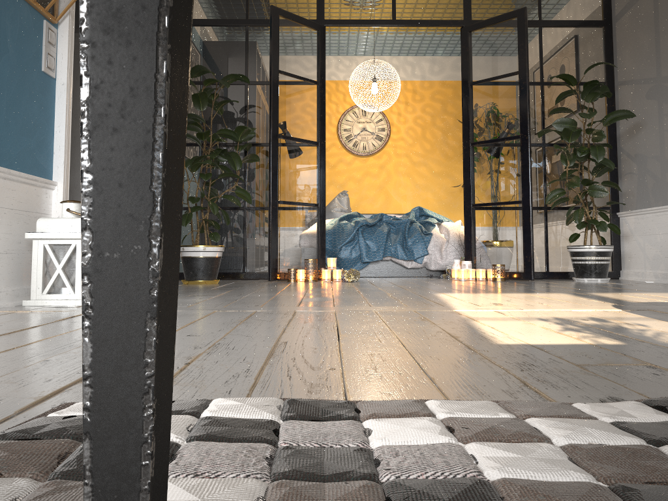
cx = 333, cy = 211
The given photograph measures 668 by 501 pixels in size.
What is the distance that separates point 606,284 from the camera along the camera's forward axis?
13.9 ft

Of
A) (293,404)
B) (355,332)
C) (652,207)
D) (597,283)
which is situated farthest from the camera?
(652,207)

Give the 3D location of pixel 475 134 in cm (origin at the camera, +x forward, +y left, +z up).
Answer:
(518, -127, 69)

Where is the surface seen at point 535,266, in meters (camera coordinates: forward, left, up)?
(5.17, -1.80, -0.50)

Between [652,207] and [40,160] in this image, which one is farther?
[652,207]

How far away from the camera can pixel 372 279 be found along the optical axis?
204 inches

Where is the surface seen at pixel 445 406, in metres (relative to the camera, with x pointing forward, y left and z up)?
(0.77, -0.15, -0.26)

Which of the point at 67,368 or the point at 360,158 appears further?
the point at 360,158

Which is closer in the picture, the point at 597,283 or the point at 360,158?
the point at 597,283

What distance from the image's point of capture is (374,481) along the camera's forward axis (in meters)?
0.52

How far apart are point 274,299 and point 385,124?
534 centimetres

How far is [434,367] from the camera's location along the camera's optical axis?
1.15m

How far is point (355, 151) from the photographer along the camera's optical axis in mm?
7879

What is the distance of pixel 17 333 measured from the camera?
1.67 metres

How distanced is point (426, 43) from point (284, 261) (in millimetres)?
4111

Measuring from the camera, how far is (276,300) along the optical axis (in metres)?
2.84

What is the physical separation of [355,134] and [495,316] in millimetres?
5957

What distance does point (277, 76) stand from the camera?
4.85 metres

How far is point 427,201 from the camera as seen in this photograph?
788cm

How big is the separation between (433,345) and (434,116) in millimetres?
6835

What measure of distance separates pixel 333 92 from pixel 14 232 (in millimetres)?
5840

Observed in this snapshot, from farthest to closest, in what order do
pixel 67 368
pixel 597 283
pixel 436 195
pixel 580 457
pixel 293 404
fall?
pixel 436 195 → pixel 597 283 → pixel 67 368 → pixel 293 404 → pixel 580 457

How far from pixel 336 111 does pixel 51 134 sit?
17.4 feet
